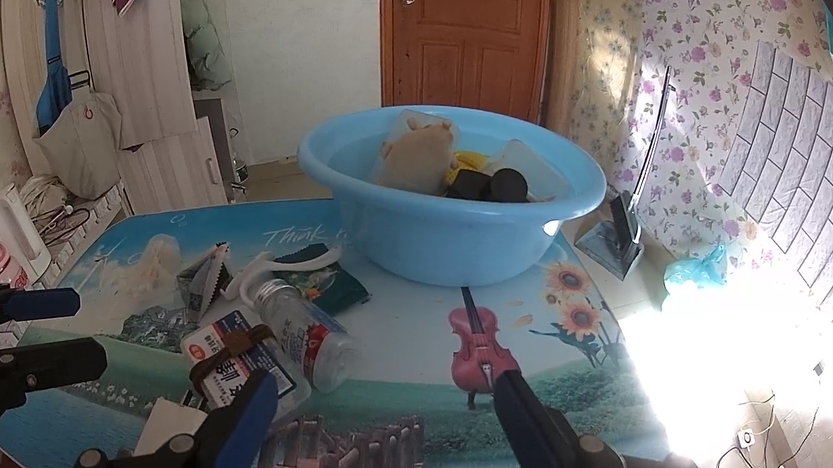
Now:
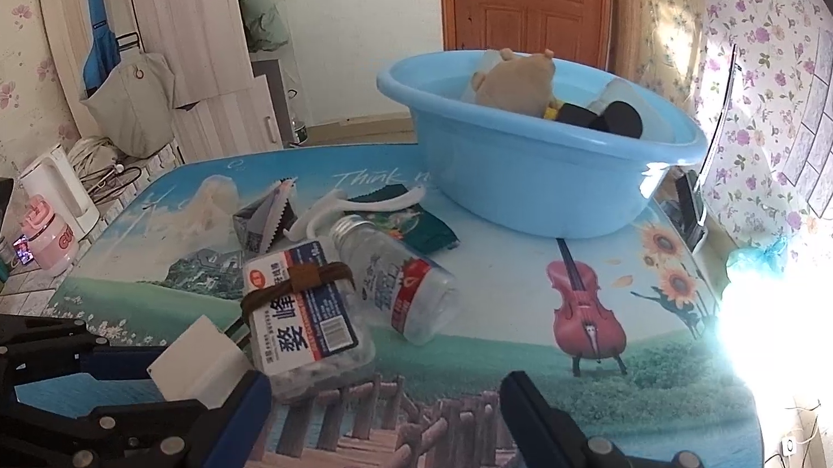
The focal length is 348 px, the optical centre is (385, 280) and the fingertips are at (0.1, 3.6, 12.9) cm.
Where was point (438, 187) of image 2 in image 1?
[354, 244]
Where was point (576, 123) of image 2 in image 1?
[463, 196]
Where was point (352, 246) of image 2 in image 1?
[272, 309]
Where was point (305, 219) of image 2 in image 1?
[238, 280]
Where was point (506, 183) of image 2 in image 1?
[407, 245]
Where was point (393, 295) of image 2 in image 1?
[302, 353]
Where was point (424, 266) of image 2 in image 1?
[323, 331]
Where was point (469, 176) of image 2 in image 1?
[378, 238]
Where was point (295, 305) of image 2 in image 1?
[236, 366]
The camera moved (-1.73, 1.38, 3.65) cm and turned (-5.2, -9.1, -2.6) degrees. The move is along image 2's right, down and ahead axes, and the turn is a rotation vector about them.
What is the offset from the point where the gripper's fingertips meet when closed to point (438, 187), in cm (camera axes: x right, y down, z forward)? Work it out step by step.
In image 1: (354, 244)
Lens distortion: too large to triangulate
Depth ≈ 25.8 cm
Right of the camera ≈ 4.1 cm
Down from the camera ≈ -7.2 cm
From the fingertips = (right, down, depth) - fingertips = (4.1, -7.2, 25.8) - (0.1, 3.6, 12.9) = (4.0, -10.8, 12.9) cm
Would the fingertips close on that exact spot? no
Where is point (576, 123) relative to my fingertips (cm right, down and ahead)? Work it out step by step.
In image 1: (463, 196)
Lens distortion: too large to triangulate
Depth ≈ 16.3 cm
Right of the camera ≈ 11.0 cm
Down from the camera ≈ -9.0 cm
From the fingertips = (right, down, depth) - fingertips = (11.0, -9.0, 16.3) - (0.1, 3.6, 12.9) = (10.9, -12.6, 3.4) cm
Would the fingertips close on that exact spot? no
